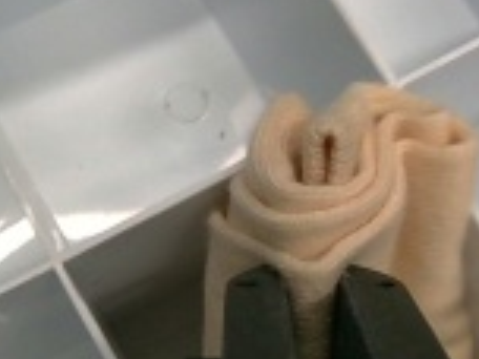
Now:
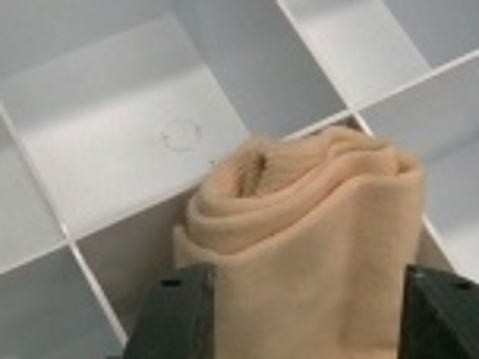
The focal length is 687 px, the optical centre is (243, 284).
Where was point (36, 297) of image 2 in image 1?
[21, 317]
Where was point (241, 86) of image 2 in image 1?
[254, 44]
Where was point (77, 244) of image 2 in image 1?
[65, 262]
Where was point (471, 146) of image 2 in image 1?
out of view
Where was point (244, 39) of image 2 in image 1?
out of view
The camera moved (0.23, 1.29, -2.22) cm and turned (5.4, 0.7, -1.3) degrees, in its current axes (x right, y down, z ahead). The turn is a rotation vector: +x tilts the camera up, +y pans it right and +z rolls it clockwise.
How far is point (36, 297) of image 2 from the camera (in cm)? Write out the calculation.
Same point in image 1: (21, 317)
Lens distortion: small
Without the rotation = (21, 317) rotated by (-5.4, -0.7, 1.3) degrees = (8, 377)
Shift in y = 377 - 297 = 80 px
Pixels from centre = 377 - 284 = 93 px
Depth = (focal length * move down - pixels from centre * move ahead) / shift = (687 * 1.29 - 93 * (-2.22)) / 80 = (886.23 - (-206.46)) / 80 = 1092.69 / 80 = 13.7 cm
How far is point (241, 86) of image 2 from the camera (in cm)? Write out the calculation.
Same point in image 1: (254, 44)
Lens distortion: small
Without the rotation = (254, 44) rotated by (-5.4, -0.7, 1.3) degrees = (250, 115)
Shift in y = 115 - 86 = 29 px
Pixels from centre = 115 - 284 = -169 px
Depth = (focal length * move down - pixels from centre * move ahead) / shift = (687 * 1.29 - (-169) * (-2.22)) / 29 = (886.23 - 375.18) / 29 = 511.05 / 29 = 17.6 cm
